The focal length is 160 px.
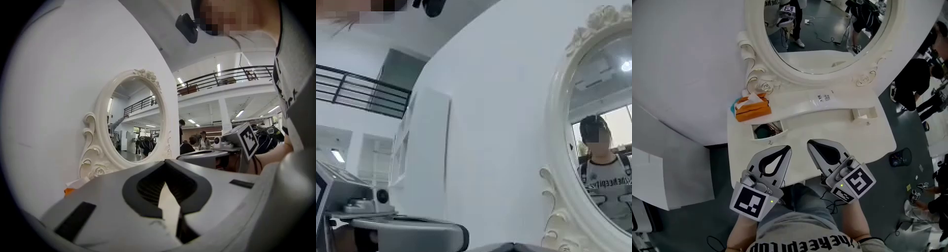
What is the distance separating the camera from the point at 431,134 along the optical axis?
3.586 ft

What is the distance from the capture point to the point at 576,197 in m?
0.275

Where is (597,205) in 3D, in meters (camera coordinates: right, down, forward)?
(0.263, 0.167, 0.238)

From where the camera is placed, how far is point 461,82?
4.105 ft

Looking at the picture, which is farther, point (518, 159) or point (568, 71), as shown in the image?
point (518, 159)

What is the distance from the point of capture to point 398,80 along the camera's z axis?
417.2 cm

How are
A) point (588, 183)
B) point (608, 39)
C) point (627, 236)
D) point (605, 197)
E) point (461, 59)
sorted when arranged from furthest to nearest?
point (461, 59), point (608, 39), point (588, 183), point (605, 197), point (627, 236)

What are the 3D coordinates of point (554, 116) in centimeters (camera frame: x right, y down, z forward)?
(21.8, -3.5, 39.8)

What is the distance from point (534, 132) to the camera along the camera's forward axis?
0.489 metres

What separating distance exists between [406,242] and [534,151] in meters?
0.443

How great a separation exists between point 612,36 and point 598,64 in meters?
0.103

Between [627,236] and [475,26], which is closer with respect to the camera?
[627,236]

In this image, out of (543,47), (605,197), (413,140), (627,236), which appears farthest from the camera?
(413,140)

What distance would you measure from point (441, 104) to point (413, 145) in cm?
39.1

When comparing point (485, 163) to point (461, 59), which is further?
point (461, 59)

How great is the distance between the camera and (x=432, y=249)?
0.101 metres

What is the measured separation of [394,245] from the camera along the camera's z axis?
3.87 inches

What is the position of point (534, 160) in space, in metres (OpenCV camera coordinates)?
(0.186, 0.106, 0.456)

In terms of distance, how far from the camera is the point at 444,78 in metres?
1.761

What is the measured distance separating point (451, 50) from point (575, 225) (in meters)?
2.157

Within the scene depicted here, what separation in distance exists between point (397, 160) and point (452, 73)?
3.131 feet

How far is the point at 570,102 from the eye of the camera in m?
0.391

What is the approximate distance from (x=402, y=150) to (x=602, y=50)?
130.6 cm
